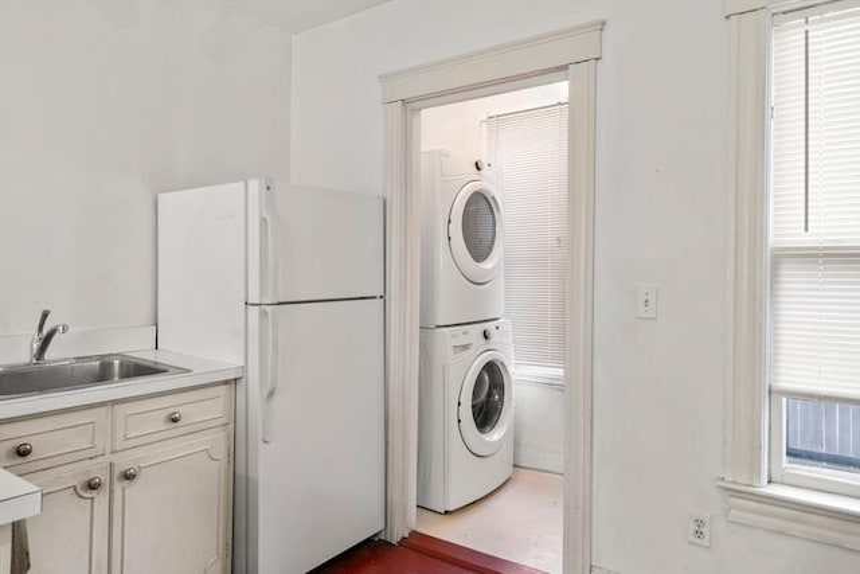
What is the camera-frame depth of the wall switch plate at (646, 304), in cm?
200.8
